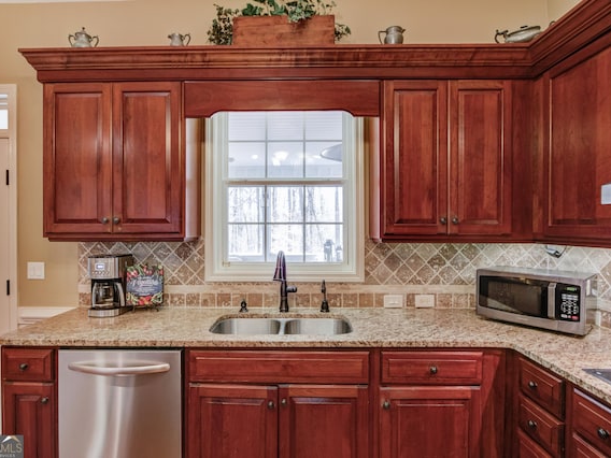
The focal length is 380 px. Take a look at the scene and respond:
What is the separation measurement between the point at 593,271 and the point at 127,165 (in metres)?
2.67

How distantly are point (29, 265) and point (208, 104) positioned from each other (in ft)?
5.47

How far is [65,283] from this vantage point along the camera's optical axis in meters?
2.54

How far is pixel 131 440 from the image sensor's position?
1819mm

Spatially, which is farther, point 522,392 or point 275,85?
point 275,85

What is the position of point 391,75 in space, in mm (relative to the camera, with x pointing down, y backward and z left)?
(-861, -2126, -479)

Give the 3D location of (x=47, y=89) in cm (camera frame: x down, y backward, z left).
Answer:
(-80, -214, 148)

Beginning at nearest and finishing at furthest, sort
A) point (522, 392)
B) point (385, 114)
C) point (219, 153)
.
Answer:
point (522, 392) → point (385, 114) → point (219, 153)

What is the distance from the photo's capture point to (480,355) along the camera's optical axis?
1.84m

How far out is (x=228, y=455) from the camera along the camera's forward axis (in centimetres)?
183

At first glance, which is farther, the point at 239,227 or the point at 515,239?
the point at 239,227

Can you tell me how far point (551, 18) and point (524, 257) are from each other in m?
1.58

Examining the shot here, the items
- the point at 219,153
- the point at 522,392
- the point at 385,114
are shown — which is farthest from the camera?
the point at 219,153

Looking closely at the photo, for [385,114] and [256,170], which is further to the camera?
[256,170]

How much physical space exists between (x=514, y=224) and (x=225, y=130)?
1896 millimetres

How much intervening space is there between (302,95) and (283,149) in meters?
0.54

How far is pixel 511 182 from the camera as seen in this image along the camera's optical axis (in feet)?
6.98

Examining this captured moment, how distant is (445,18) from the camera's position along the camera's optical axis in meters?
2.53

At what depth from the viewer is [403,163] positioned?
2125mm

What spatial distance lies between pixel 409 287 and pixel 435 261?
24 cm

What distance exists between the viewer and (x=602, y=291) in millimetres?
2054

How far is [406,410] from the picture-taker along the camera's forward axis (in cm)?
184

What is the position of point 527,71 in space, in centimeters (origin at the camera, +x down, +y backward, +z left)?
(-88, -212, -124)
